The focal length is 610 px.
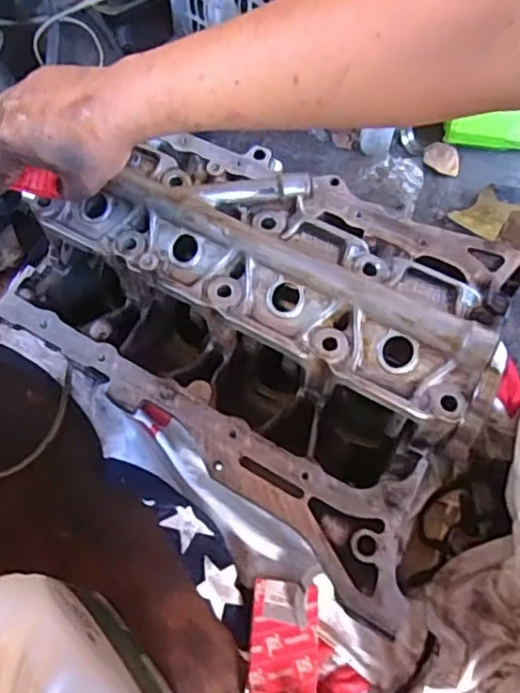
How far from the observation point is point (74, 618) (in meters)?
0.461

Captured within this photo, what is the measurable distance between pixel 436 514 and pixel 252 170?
396 millimetres

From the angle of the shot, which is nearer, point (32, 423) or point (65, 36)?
point (32, 423)

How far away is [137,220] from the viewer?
462 millimetres

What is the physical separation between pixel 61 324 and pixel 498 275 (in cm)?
35.7

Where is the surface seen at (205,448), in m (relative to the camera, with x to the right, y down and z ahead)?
(-0.042, 0.073, 0.462)

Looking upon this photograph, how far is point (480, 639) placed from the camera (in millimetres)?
576

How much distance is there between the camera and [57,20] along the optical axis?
0.772 m

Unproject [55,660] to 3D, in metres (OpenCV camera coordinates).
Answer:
(-0.134, 0.202, 0.415)

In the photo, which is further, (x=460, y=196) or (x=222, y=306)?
(x=460, y=196)

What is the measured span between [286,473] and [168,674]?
28.8 cm

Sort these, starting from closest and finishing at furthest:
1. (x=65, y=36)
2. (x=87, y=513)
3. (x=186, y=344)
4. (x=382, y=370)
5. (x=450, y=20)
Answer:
(x=450, y=20) → (x=382, y=370) → (x=186, y=344) → (x=87, y=513) → (x=65, y=36)

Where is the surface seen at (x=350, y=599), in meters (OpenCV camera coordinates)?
(0.057, 0.162, 0.427)

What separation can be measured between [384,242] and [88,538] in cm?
42.0

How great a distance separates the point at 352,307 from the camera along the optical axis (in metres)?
0.423

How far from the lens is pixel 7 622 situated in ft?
1.378

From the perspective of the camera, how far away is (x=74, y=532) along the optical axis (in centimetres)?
64.8

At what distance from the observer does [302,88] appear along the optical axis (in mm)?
322

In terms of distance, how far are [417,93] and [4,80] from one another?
54.9 cm

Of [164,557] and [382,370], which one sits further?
[164,557]

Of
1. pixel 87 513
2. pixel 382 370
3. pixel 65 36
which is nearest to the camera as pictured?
pixel 382 370

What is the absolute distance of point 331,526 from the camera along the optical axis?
0.452 meters

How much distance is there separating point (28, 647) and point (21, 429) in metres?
0.325
